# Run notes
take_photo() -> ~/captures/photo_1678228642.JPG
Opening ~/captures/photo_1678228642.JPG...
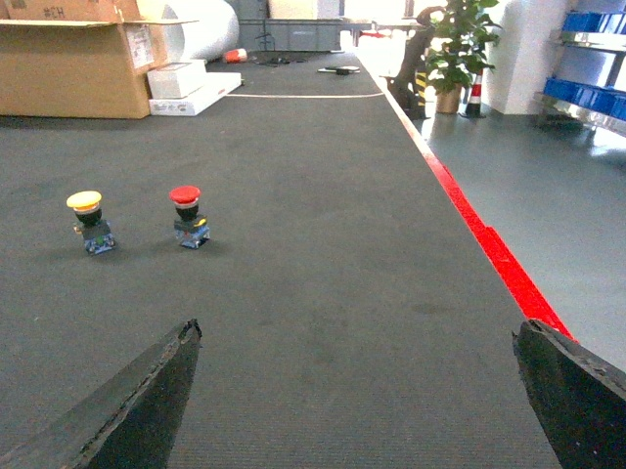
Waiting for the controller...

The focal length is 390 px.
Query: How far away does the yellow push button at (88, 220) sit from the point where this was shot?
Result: The yellow push button at (88, 220) sits about 19.5 inches away.
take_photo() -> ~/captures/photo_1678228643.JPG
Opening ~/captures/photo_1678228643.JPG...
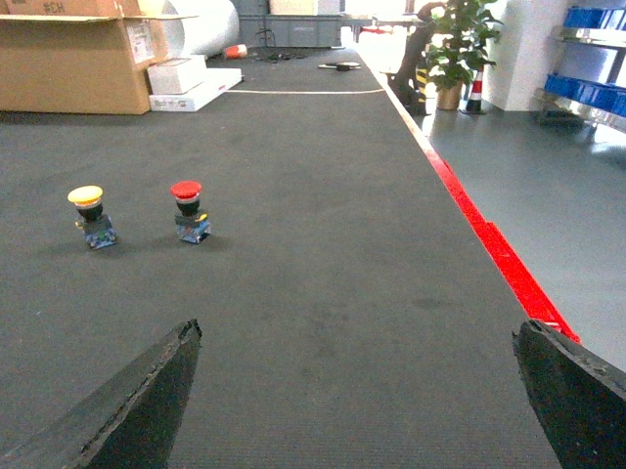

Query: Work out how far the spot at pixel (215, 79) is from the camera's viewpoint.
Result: 54.7 inches or so.
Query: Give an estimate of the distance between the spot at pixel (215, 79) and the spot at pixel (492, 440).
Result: The distance is about 55.4 inches.
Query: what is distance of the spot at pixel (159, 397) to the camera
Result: Its depth is about 3.1 inches.
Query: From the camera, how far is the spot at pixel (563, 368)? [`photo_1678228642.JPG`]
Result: Approximately 3.3 inches.
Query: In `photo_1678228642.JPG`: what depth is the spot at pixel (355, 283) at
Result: Estimated at 18.7 inches.
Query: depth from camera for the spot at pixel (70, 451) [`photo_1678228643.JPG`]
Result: About 2.4 inches.
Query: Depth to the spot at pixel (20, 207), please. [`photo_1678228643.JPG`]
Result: Around 24.8 inches.
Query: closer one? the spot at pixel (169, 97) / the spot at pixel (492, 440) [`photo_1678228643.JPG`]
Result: the spot at pixel (492, 440)
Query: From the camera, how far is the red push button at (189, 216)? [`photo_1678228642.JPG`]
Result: Around 20.3 inches.
